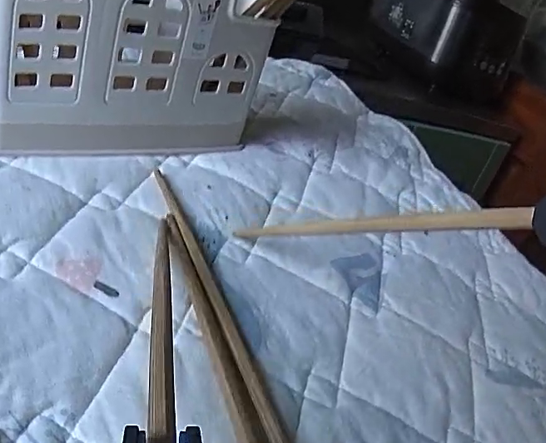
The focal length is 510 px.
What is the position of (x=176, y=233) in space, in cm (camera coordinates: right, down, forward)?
(-5.3, 0.6, 27.9)

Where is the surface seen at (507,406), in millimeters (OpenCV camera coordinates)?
(140, 98, 261)

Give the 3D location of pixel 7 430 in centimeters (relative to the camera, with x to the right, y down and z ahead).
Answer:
(-9.4, 7.4, 15.5)

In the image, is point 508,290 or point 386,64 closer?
point 508,290

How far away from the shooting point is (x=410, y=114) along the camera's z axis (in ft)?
2.769

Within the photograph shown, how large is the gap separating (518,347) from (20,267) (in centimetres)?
30.7

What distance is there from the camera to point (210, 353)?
8.55 inches

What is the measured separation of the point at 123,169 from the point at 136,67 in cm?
6.7

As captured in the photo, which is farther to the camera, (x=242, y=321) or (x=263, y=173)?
(x=263, y=173)

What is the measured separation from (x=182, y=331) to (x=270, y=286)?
6.4cm

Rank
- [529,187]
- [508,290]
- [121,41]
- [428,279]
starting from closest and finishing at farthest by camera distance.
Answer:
[121,41], [428,279], [508,290], [529,187]

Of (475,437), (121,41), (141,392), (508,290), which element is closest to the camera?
(141,392)

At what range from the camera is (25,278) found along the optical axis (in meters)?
0.217

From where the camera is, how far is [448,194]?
46.2 centimetres

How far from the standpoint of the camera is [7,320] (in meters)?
0.195

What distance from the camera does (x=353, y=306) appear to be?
0.933 feet

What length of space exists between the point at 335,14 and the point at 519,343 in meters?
1.105

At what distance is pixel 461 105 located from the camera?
946mm

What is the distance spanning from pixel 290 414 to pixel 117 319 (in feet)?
0.286

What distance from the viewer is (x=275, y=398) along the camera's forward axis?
0.212m

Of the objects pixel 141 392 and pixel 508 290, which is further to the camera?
pixel 508 290

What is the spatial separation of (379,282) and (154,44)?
200 mm

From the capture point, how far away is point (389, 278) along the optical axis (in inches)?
12.61
